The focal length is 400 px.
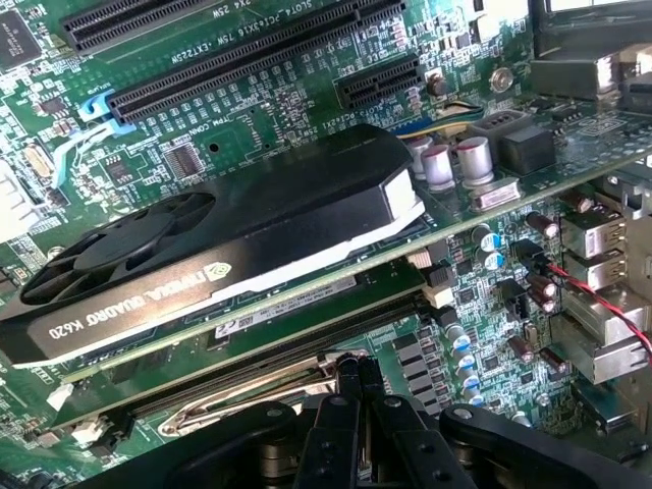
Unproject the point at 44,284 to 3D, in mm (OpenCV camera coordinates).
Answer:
(-63, 8, 89)

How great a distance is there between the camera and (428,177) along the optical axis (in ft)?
0.29

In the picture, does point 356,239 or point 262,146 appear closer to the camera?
point 356,239

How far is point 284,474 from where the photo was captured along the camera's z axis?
96 millimetres

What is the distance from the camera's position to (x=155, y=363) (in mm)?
141

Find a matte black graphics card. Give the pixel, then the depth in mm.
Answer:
[205,260], 72 mm

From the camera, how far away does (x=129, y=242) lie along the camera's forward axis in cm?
9.1

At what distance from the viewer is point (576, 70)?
103mm

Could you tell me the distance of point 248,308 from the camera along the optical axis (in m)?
0.08

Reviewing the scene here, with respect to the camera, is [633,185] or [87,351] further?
[633,185]

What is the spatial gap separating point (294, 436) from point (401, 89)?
0.10 meters

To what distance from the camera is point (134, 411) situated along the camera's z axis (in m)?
0.17

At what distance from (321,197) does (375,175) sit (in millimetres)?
11

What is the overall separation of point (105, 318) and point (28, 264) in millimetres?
90

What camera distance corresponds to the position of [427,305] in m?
0.16

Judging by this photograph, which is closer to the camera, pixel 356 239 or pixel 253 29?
pixel 356 239

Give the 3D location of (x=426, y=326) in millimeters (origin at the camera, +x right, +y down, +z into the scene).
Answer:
(45, 34, 178)
